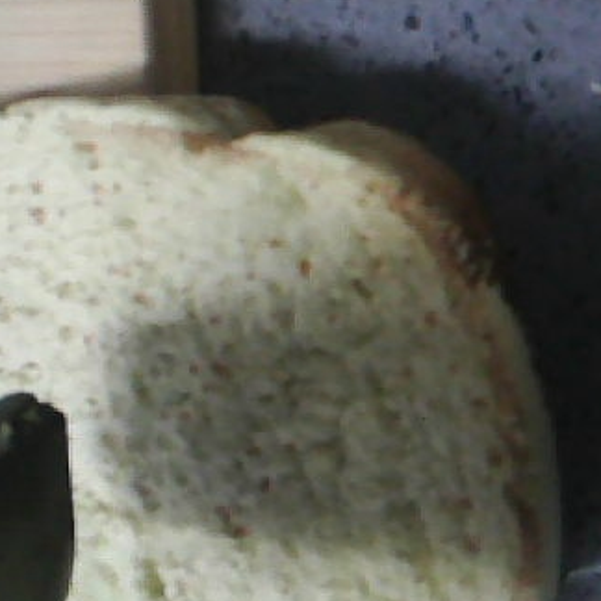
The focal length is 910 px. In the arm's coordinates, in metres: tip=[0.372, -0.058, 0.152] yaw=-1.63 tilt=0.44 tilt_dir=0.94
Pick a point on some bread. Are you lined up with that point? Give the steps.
Bread: pixel (262, 318)
Where the gripper would land: (389, 430)
Gap right in the image ≈ -0.018 m
Gap up in the image ≈ 0.015 m
Image right, in the arm's axes = (cos(yaw), sin(yaw)) = (cos(-1.63), sin(-1.63)) = (-0.059, -0.998)
Image up, in the arm's axes = (-sin(yaw), cos(yaw)) = (0.998, -0.059)
Move = gap right × image right + gap up × image up = -0.018 × (-0.059, -0.998) + 0.015 × (0.998, -0.059) = (0.016, 0.017) m
Goal = tip + move = (0.372, -0.058) + (0.016, 0.017) = (0.388, -0.041) m
Distance to move = √(0.016² + 0.017²) = 0.023 m
Lined up (within 0.02 m)? 0.023 ≥ 0.02, so no
